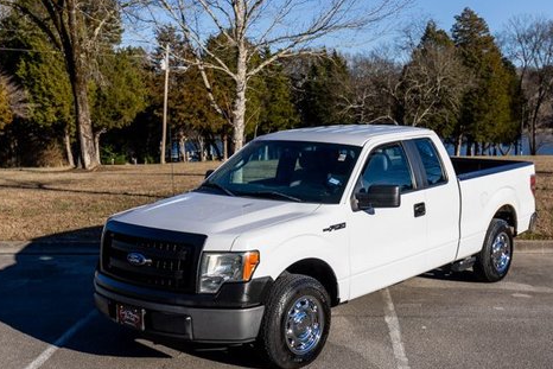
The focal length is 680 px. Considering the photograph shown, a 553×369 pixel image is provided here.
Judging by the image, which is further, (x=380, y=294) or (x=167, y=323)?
(x=380, y=294)

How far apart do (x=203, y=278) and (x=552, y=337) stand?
10.5ft

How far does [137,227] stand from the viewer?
522 centimetres

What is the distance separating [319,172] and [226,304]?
1669 millimetres

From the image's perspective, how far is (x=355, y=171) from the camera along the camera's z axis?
5785mm

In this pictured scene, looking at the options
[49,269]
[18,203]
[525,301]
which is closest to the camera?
[525,301]

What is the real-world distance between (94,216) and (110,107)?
105 feet

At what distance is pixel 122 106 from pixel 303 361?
40261 mm

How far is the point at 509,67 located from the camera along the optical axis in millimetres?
59229

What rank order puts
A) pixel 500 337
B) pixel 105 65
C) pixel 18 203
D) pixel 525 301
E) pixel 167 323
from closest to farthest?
1. pixel 167 323
2. pixel 500 337
3. pixel 525 301
4. pixel 18 203
5. pixel 105 65

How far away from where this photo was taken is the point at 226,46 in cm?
1312

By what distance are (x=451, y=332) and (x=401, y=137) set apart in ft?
6.13

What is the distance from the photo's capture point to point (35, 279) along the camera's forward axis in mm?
8508

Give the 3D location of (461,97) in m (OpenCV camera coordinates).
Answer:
(13.18, -6.19, 48.34)

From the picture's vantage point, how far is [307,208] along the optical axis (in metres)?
5.43

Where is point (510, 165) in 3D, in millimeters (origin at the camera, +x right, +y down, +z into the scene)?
(2830, -231, 8113)

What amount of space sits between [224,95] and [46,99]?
10.2 m

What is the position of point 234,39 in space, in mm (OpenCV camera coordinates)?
(-750, -2610, 12532)

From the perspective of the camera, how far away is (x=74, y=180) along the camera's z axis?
20710 mm

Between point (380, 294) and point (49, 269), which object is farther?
point (49, 269)

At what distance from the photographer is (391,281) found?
238 inches

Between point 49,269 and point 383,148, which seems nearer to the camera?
point 383,148

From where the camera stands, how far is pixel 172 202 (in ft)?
19.3
